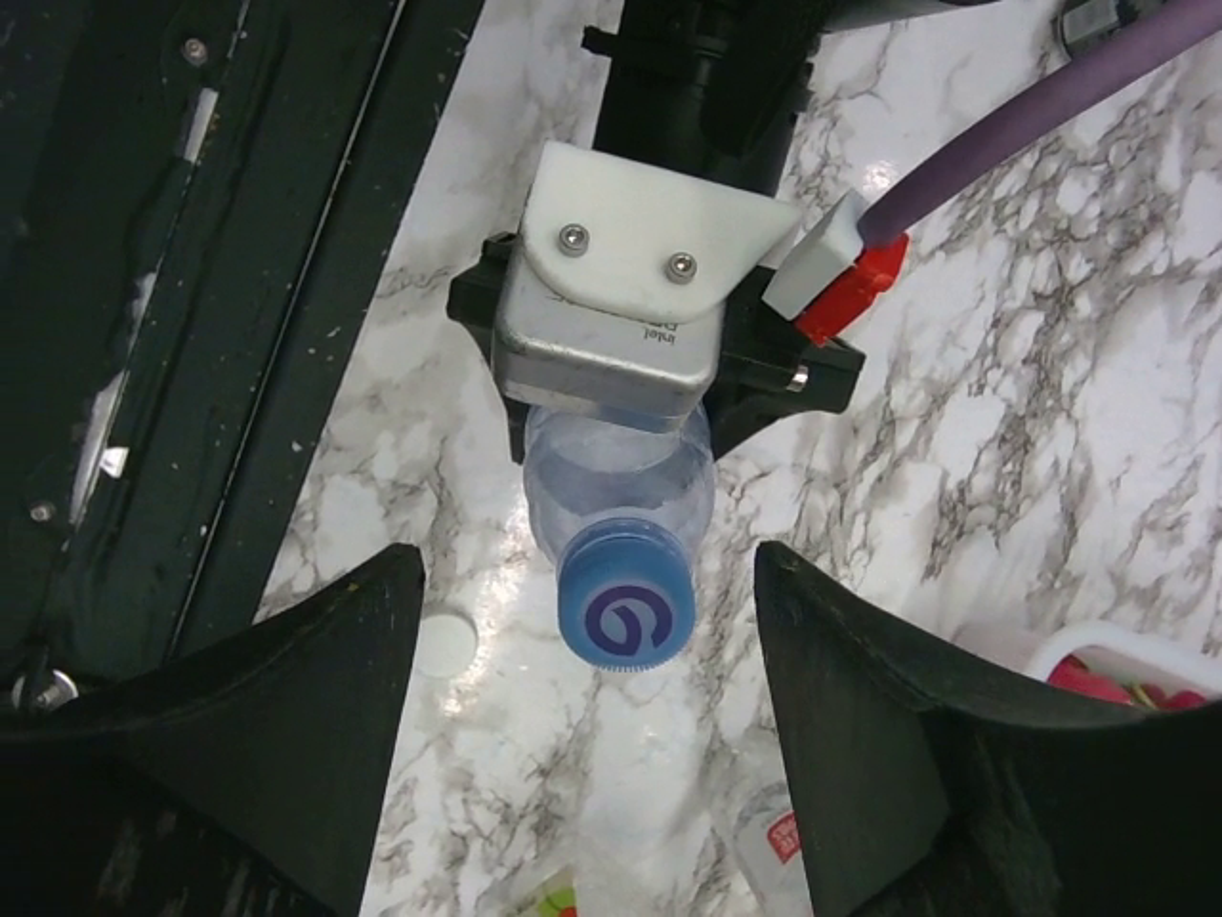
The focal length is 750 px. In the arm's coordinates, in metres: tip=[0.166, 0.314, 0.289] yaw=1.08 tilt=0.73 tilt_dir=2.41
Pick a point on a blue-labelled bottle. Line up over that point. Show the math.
Blue-labelled bottle: pixel (615, 488)
Where the gripper would land: (556, 511)
Gap right in the picture ≈ 0.015 m
Gap up in the picture ≈ 0.006 m
Picture right, in the arm's axes = (cos(yaw), sin(yaw)) = (cos(1.08), sin(1.08)) = (0.471, 0.882)
Picture up, in the arm's axes = (-sin(yaw), cos(yaw)) = (-0.882, 0.471)
Move = gap right · picture right + gap up · picture up = 0.015 · (0.471, 0.882) + 0.006 · (-0.882, 0.471) = (0.002, 0.016) m
Goal = tip + move = (0.166, 0.314) + (0.002, 0.016) = (0.168, 0.330) m
Distance to move = √(0.002² + 0.016²) = 0.016 m
Lined up to begin with (within 0.02 m)? 0.016 < 0.02, so yes
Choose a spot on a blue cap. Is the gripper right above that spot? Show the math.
Blue cap: pixel (621, 616)
Where the gripper would land: (556, 511)
Gap right in the picture ≈ 0.009 m
Gap up in the picture ≈ -0.017 m
Picture right, in the arm's axes = (cos(yaw), sin(yaw)) = (cos(1.08), sin(1.08)) = (0.471, 0.882)
Picture up, in the arm's axes = (-sin(yaw), cos(yaw)) = (-0.882, 0.471)
Move = gap right · picture right + gap up · picture up = 0.009 · (0.471, 0.882) + (-0.017) · (-0.882, 0.471) = (0.019, 0.000) m
Goal = tip + move = (0.166, 0.314) + (0.019, 0.000) = (0.185, 0.314) m
Distance to move = √(0.019² + 0.000²) = 0.019 m
Lined up (within 0.02 m)? 0.019 < 0.02, so yes
